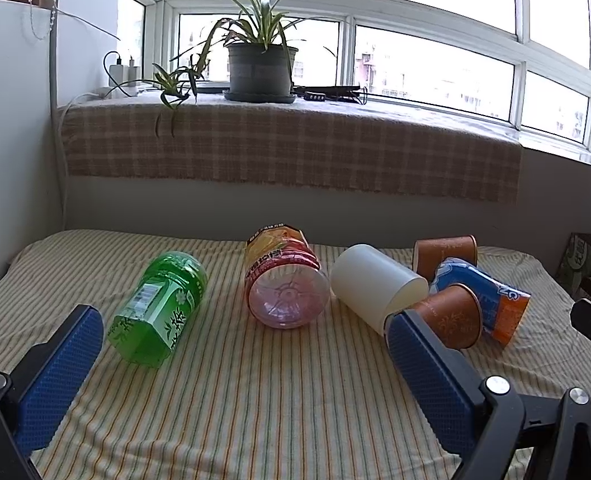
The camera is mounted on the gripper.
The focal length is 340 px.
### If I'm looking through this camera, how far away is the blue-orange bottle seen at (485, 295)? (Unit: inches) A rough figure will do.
That's 14 inches.

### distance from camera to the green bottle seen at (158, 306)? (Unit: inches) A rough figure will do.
About 11 inches.

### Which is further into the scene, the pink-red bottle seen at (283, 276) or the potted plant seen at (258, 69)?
The potted plant is the farther one.

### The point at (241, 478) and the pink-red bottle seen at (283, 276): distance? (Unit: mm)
Roughly 184 millimetres.

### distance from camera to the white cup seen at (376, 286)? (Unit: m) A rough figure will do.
Around 0.34 metres.

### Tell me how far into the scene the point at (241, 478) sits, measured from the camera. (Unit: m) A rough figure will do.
It's 0.20 metres away.

